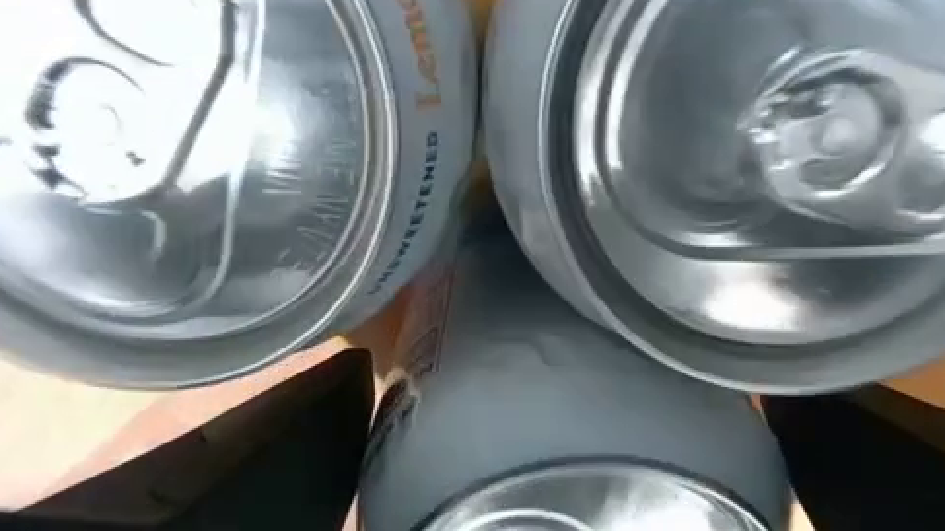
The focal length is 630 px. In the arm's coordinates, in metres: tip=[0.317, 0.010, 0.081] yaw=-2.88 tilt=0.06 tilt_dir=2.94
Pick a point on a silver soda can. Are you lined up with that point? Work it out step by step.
Silver soda can: at (572, 483)
Where the gripper would land: (582, 378)
Gap right in the picture ≈ -0.006 m
Gap up in the picture ≈ 0.009 m, after correcting for the viewing angle (in raw pixels, the point is below the landing spot)
Picture right, in the arm's axes = (cos(yaw), sin(yaw)) = (cos(-2.88), sin(-2.88)) = (-0.966, -0.259)
Picture up, in the arm's axes = (-sin(yaw), cos(yaw)) = (0.259, -0.966)
Move = gap right · picture right + gap up · picture up = -0.006 · (-0.966, -0.259) + 0.009 · (0.259, -0.966) = (0.008, -0.007) m
Target = tip + move = (0.317, 0.010) + (0.008, -0.007) = (0.325, 0.003) m
Distance to move = √(0.008² + (-0.007)²) = 0.011 m
Lined up (within 0.02 m)? 0.011 < 0.02, so yes
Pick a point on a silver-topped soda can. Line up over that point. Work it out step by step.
Silver-topped soda can: at (189, 74)
Where the gripper would land: (582, 378)
Gap right in the picture ≈ -0.042 m
Gap up in the picture ≈ 0.053 m
Picture right, in the arm's axes = (cos(yaw), sin(yaw)) = (cos(-2.88), sin(-2.88)) = (-0.966, -0.259)
Picture up, in the arm's axes = (-sin(yaw), cos(yaw)) = (0.259, -0.966)
Move = gap right · picture right + gap up · picture up = -0.042 · (-0.966, -0.259) + 0.053 · (0.259, -0.966) = (0.054, -0.040) m
Target = tip + move = (0.317, 0.010) + (0.054, -0.040) = (0.371, -0.030) m
Distance to move = √(0.054² + (-0.040)²) = 0.067 m
Lined up before moving (within 0.02 m)? 0.067 ≥ 0.02, so no
